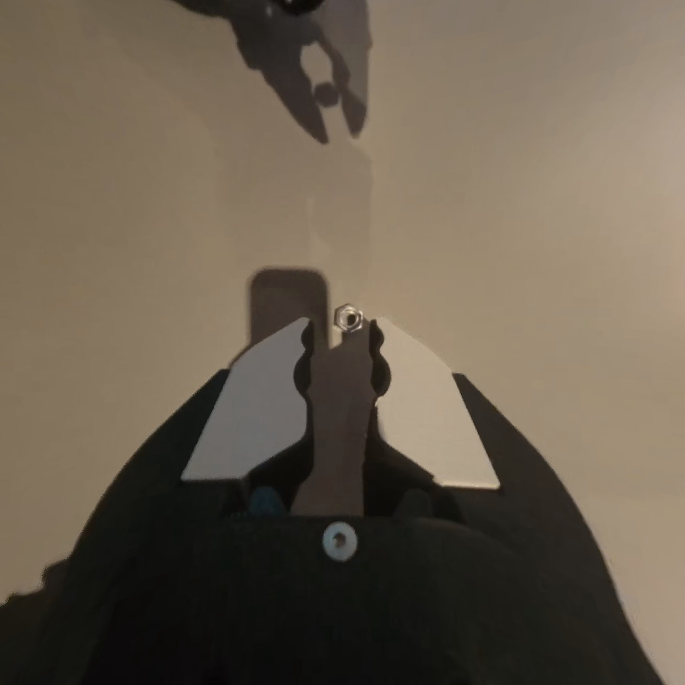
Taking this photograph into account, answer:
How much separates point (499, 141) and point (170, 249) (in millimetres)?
237

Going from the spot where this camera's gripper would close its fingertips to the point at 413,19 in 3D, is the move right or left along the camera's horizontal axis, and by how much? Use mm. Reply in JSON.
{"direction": "right", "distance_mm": 52}

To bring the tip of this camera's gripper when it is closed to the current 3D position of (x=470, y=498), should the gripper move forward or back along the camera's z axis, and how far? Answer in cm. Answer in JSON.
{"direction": "back", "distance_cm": 8.4}

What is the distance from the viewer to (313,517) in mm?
52

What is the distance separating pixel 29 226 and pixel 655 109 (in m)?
0.444

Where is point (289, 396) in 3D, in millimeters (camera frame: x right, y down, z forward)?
(-16, 16, 84)

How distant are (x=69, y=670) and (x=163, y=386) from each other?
15.0 cm

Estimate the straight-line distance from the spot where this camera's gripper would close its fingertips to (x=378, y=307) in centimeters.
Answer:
5.0

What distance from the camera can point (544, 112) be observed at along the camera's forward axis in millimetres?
212

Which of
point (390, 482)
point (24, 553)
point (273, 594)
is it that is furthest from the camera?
point (24, 553)

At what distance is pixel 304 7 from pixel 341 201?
123 millimetres

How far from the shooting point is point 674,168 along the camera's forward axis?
8.52 inches

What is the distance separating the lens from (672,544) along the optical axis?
18.5 cm

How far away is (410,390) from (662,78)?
0.346 metres

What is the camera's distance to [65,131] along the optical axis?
0.179 m

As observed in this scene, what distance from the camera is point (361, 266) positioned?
188mm

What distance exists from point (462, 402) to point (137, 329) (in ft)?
0.594

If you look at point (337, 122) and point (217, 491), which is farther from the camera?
point (337, 122)

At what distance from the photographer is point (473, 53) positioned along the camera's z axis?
212 millimetres

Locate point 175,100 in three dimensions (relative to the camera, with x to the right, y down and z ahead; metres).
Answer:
(-0.109, -0.158, 0.188)

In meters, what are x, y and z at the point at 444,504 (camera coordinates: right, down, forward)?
(0.022, 0.035, 0.062)

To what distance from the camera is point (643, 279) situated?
204 millimetres

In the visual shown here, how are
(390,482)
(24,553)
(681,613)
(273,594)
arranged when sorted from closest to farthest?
(273,594) < (390,482) < (24,553) < (681,613)

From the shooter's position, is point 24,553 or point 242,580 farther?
point 24,553

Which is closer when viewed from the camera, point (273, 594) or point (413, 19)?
point (273, 594)

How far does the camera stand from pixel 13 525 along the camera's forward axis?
0.154 m

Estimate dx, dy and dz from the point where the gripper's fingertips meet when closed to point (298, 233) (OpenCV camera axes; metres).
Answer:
(-0.028, -0.061, 0.042)
